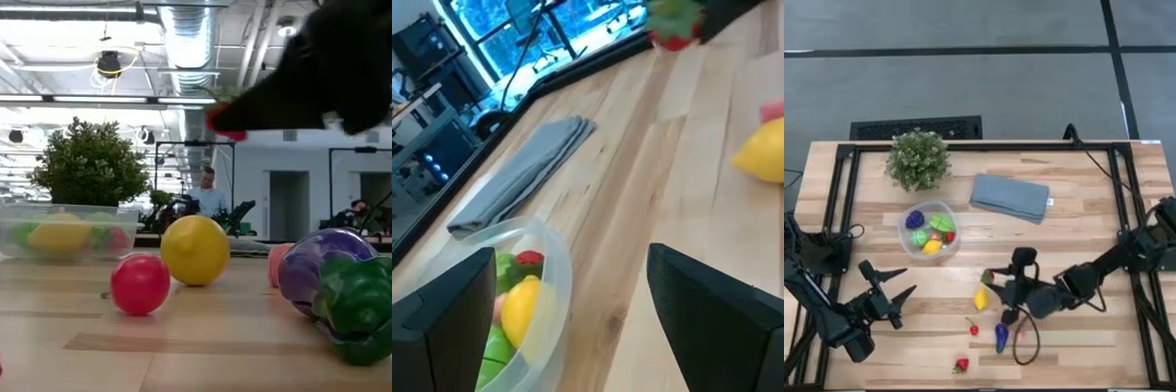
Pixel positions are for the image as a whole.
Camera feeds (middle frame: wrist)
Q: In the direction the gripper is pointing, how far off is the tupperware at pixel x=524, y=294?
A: 4.3 in.
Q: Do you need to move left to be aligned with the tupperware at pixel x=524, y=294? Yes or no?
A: Yes.
